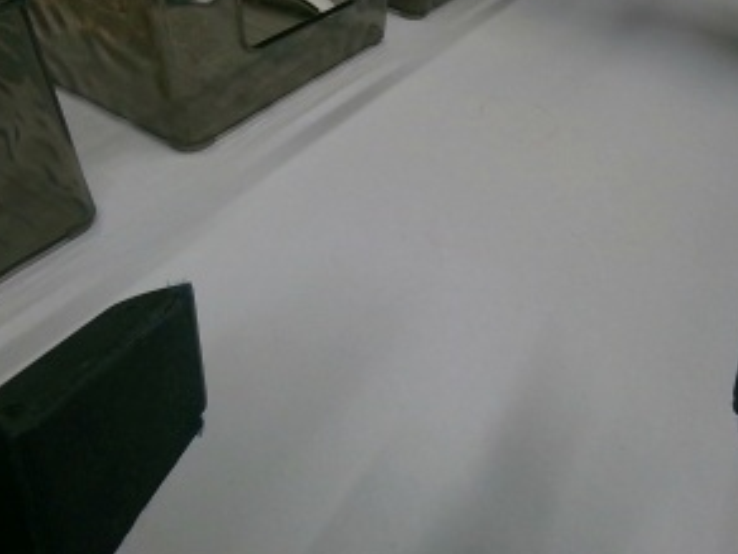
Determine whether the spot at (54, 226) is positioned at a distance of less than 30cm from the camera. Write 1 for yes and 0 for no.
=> 1
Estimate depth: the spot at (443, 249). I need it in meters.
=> Maybe 0.205m.
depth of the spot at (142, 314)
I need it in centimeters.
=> Roughly 7.5cm from the viewpoint.
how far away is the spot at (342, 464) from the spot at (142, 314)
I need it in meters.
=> approx 0.090m
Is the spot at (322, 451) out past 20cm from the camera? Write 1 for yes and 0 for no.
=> 0
